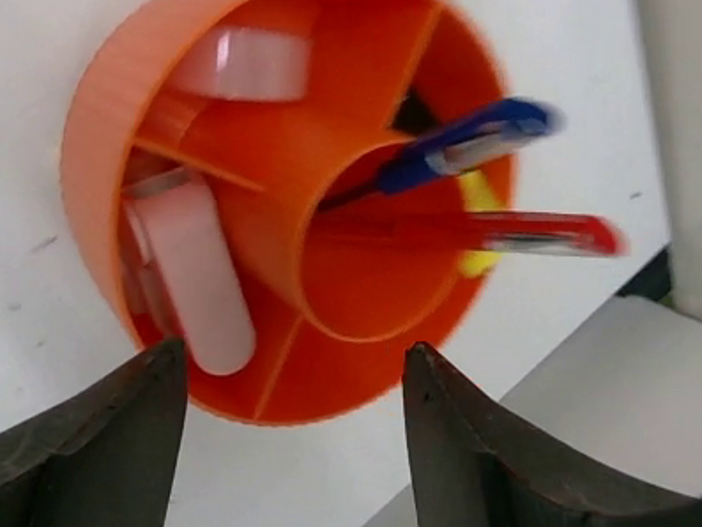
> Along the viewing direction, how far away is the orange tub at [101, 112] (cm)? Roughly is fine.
Roughly 20 centimetres.
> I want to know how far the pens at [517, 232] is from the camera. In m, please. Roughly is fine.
Its depth is about 0.20 metres.
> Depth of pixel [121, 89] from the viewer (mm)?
Close to 190 millimetres.
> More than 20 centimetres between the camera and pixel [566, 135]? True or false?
True.
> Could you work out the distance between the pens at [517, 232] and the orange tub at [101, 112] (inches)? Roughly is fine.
Just about 5 inches.
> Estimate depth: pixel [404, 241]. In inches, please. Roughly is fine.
It's about 9 inches away.
